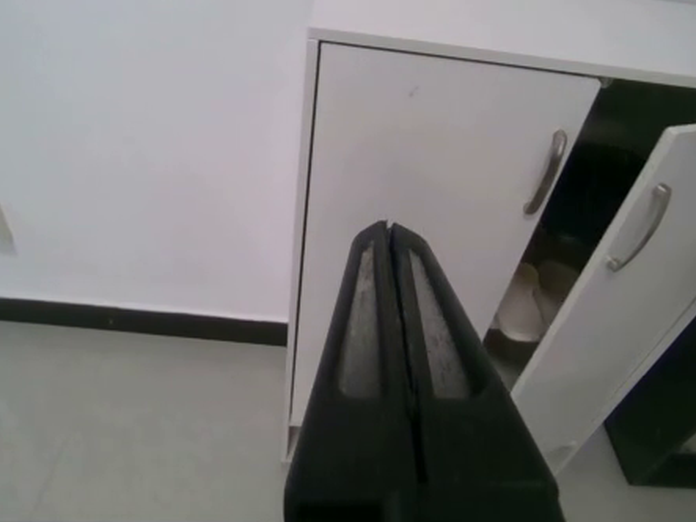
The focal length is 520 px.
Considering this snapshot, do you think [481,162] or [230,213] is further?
[230,213]

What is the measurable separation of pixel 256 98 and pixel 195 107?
90 mm

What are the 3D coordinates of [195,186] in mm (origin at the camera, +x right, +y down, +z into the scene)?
(-242, -119, 819)

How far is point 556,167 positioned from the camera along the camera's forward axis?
1.520 feet

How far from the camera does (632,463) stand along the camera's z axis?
0.924 m

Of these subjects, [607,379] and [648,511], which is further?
[648,511]

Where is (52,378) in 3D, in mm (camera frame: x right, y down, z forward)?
(-549, 218, 952)

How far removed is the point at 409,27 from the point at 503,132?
0.399 feet

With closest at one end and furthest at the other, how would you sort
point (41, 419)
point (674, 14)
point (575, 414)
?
point (674, 14)
point (575, 414)
point (41, 419)

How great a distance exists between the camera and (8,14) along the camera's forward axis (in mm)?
656

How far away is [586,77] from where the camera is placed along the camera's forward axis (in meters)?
0.426

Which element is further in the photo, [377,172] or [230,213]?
[230,213]

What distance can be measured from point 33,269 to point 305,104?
2.495 ft

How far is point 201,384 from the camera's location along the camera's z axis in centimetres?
98.1

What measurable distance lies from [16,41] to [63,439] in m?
0.630

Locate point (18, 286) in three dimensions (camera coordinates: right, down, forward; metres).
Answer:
(-0.626, 0.049, 0.972)

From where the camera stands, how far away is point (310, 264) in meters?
0.556

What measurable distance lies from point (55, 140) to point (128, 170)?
0.354 feet

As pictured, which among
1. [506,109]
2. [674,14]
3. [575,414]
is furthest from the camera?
[575,414]

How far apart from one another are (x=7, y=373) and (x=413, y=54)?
3.116 ft

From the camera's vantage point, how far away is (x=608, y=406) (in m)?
0.745

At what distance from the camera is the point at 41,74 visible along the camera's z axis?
2.313 ft

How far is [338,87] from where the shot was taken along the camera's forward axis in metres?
0.423
